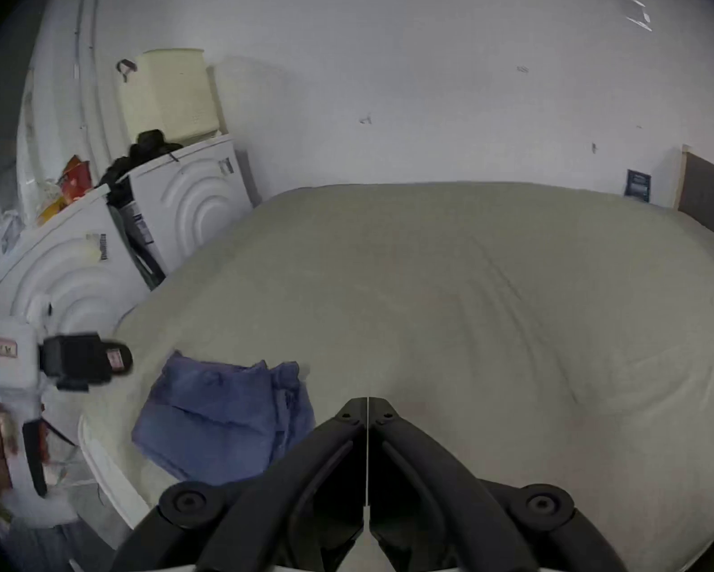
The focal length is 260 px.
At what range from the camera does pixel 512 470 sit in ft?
0.56

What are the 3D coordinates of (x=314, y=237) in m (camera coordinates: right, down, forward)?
(-0.114, -0.129, 0.666)

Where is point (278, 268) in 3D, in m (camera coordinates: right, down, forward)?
(-0.178, -0.041, 0.561)

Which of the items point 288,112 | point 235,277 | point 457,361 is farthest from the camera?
point 288,112

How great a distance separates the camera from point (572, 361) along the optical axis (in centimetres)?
23.9

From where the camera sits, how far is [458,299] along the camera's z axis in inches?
14.88

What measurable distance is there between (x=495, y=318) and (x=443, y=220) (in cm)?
37.6

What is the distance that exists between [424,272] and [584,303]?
0.29 meters

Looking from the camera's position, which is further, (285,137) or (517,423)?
(285,137)

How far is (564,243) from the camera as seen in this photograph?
0.46 metres

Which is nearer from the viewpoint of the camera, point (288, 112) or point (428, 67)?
point (428, 67)

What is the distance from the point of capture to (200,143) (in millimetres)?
796

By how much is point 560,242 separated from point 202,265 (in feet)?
3.13

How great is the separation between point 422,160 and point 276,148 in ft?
2.11

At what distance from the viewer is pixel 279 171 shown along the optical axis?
1078 mm

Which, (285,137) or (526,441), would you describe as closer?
(526,441)

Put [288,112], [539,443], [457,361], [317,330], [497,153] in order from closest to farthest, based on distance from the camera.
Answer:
[539,443] < [457,361] < [317,330] < [497,153] < [288,112]

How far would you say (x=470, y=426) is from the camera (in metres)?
0.22

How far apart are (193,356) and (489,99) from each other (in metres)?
1.14

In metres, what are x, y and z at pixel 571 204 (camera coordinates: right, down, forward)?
(0.750, -0.292, 0.653)

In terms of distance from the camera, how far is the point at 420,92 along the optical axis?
29.15 inches

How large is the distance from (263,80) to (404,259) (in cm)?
102.1

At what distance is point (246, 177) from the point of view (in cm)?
113.4
